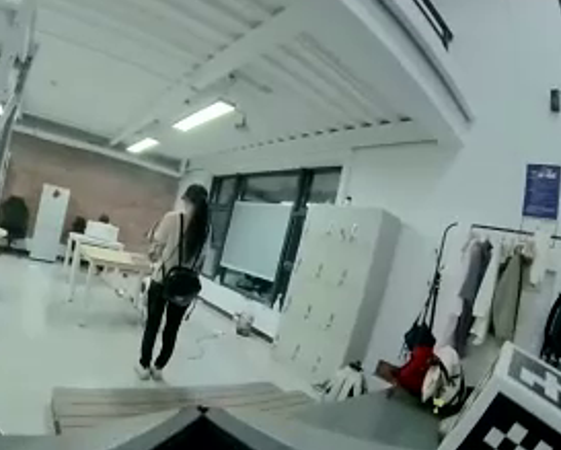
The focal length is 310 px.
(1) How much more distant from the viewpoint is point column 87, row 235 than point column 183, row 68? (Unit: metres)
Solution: Around 1.37 metres.
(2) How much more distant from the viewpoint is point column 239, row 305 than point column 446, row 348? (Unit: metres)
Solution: Around 2.61 metres.
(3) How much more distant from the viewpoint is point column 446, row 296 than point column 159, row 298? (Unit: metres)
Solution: Around 0.52 metres.
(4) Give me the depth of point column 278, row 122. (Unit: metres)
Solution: Around 4.14 metres.
